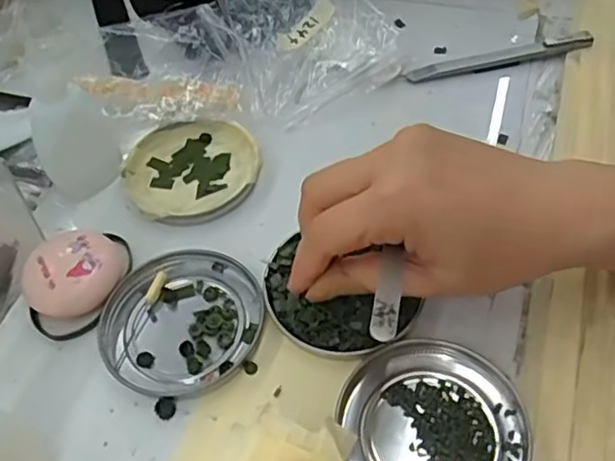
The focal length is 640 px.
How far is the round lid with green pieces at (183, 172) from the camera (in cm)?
38.5
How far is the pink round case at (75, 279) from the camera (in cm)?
33.1
